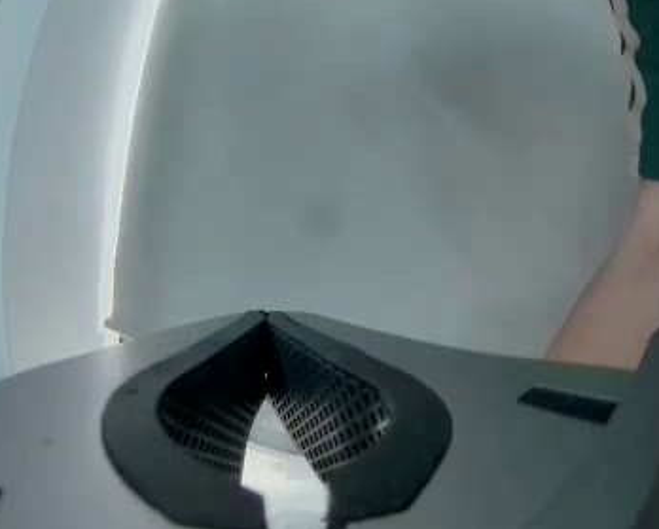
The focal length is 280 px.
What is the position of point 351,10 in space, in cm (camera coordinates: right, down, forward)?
(4.4, -29.7, 26.0)

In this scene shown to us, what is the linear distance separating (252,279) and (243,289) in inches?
0.77

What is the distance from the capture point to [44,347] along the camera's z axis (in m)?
0.282

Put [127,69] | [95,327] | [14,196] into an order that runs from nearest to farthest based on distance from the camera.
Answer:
[14,196]
[127,69]
[95,327]

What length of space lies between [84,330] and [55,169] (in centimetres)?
25.1

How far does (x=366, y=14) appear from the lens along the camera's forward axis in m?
0.260

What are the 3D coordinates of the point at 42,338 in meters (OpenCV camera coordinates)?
(-0.366, 0.132, 0.276)

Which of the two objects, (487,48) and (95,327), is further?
(95,327)

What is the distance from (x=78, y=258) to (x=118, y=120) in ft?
0.701

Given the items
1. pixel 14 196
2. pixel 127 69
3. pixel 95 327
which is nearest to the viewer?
pixel 14 196

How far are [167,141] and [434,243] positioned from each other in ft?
1.191

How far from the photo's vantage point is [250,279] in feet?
1.159

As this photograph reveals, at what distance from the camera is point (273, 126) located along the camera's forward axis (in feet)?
0.999

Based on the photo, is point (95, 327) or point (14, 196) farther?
point (95, 327)

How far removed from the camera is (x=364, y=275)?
1.092 feet

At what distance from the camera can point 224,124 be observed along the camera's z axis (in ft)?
1.014

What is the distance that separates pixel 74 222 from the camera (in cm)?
28.8

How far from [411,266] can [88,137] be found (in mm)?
441

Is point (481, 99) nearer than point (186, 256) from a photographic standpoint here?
Yes

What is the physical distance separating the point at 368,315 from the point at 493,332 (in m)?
0.145

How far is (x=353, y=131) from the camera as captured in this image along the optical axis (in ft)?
0.978

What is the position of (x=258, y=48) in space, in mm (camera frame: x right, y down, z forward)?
(-80, -268, 281)

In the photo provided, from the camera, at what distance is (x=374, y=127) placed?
0.295m
